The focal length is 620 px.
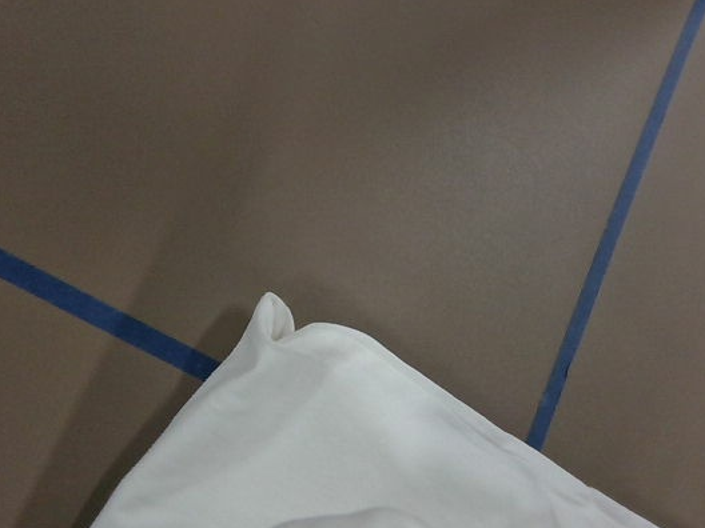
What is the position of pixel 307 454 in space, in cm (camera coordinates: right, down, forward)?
(-1.9, 8.0, 26.2)

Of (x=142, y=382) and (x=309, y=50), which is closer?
(x=142, y=382)

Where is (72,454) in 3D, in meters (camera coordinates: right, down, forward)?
(-0.110, 0.075, 0.243)

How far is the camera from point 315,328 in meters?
0.267

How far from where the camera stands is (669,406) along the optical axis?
339mm

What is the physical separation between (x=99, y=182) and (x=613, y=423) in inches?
10.89

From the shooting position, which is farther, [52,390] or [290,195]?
[290,195]

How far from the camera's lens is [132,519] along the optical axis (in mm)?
239

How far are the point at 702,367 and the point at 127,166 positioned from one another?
319 mm

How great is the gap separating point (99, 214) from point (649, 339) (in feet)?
0.936

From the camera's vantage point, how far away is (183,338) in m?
0.260

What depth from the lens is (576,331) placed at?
325 mm

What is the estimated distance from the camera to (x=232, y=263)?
0.887 ft

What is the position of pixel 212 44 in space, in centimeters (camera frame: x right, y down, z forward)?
(-6.3, -9.9, 27.7)

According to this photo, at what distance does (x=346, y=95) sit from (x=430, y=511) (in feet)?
0.638

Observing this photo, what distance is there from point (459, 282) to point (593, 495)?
0.121 meters

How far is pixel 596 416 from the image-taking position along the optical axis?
32.3 centimetres

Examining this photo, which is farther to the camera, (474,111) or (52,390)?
(474,111)

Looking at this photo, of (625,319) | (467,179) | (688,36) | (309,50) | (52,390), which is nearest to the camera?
(52,390)

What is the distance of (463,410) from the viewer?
28.8cm

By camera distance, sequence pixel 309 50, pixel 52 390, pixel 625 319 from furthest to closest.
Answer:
pixel 625 319 > pixel 309 50 > pixel 52 390

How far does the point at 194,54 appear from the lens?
0.899 ft

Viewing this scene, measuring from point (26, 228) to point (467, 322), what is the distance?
20.1 cm
